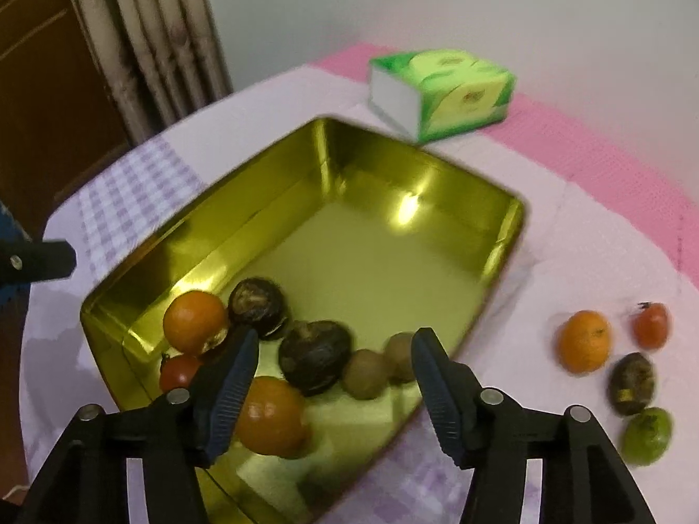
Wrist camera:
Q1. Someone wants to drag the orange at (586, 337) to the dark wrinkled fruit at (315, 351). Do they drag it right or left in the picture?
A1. left

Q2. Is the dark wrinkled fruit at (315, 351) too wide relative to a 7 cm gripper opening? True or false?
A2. false

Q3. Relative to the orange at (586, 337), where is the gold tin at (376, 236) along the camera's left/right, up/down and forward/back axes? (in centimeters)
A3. left: 11 cm, then up: 6 cm, then forward: 9 cm

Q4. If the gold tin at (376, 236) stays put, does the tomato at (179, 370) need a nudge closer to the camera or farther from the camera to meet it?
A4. farther

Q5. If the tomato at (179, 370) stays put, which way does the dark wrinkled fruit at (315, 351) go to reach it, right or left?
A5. left

